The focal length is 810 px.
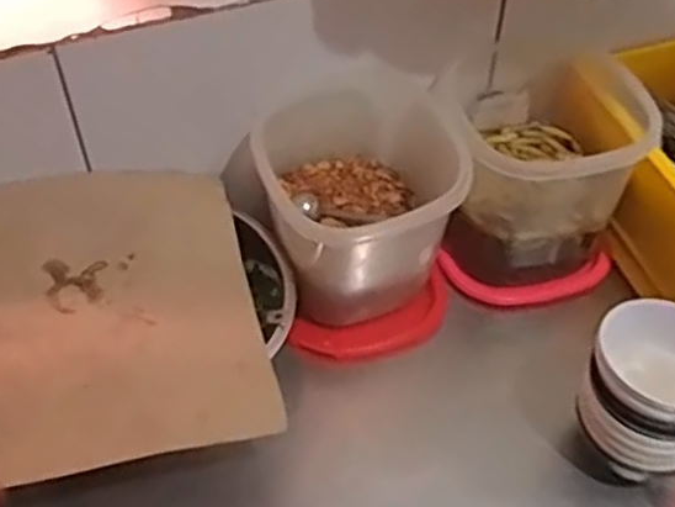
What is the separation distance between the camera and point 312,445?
0.725m

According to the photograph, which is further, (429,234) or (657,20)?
(657,20)

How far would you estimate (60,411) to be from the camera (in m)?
0.622

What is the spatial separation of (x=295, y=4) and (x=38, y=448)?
40.8 cm

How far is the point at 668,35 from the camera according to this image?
32.26 inches

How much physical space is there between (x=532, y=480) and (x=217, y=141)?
402 millimetres

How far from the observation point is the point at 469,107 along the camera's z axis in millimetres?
812

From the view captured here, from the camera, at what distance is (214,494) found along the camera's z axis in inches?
27.00

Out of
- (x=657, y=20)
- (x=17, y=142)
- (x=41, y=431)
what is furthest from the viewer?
(x=657, y=20)

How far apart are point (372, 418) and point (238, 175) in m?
0.258

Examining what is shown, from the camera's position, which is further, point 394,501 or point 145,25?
point 394,501

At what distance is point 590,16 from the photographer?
771 mm

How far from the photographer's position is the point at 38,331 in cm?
65.5

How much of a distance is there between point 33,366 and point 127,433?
97mm

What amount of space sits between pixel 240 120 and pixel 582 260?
14.22 inches

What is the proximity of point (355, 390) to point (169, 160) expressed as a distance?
0.893 ft

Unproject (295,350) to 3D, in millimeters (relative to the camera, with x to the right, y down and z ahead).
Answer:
(-41, 88, 758)

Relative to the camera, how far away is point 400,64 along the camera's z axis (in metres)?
0.733

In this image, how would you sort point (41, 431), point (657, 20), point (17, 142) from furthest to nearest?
1. point (657, 20)
2. point (17, 142)
3. point (41, 431)

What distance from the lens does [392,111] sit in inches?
30.96

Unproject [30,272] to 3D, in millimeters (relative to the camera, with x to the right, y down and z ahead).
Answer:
(-275, 18, 700)

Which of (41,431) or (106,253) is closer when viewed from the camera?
(41,431)

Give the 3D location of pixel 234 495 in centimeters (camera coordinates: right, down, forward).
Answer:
(-8.7, 19.7, 68.6)
